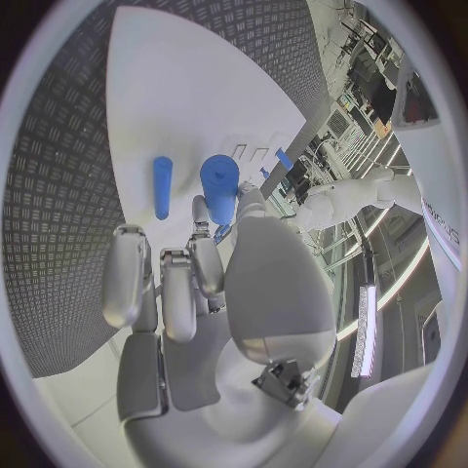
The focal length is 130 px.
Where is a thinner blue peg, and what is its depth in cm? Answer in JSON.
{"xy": [162, 184], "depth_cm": 8.8}
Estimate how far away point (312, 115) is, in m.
0.27
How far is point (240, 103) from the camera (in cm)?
10.2
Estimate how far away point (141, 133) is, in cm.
6.3
